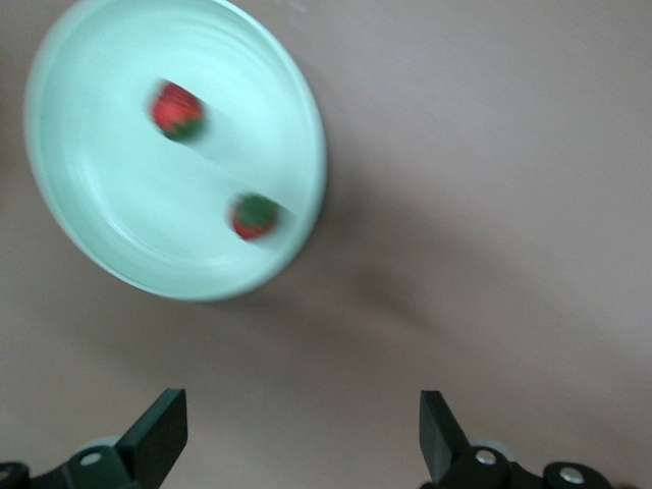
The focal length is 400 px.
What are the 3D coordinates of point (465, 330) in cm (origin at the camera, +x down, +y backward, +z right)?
(6.0, -28.9, 10.0)

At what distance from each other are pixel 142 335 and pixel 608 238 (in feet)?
1.17

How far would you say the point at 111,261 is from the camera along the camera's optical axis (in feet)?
0.94

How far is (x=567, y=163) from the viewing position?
25.0 cm

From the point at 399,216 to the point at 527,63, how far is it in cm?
12.0

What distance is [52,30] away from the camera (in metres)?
0.27

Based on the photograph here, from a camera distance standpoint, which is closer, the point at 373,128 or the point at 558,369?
the point at 373,128

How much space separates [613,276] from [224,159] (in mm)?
277

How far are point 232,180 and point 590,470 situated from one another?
245 mm

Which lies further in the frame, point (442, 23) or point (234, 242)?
point (234, 242)

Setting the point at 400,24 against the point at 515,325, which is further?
the point at 515,325

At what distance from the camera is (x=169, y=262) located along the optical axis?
29.1 centimetres

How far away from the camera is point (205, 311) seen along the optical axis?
0.31 m

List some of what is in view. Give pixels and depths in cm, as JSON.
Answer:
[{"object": "plate", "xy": [102, 214], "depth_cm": 28.8}]

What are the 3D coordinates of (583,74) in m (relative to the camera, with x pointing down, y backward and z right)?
(-0.105, -0.235, 0.153)

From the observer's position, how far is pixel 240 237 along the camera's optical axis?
0.27 meters

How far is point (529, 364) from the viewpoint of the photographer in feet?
0.95

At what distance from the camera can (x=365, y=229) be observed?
0.916 ft
